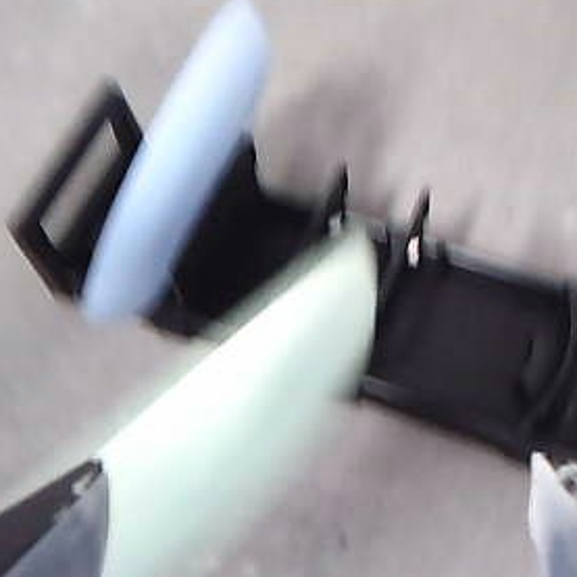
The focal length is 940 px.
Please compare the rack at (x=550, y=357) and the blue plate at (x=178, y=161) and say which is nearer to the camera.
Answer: the blue plate
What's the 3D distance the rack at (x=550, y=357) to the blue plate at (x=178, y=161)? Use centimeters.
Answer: Roughly 24.8 cm in a straight line.
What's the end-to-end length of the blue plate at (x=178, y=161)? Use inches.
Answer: around 7.0 in
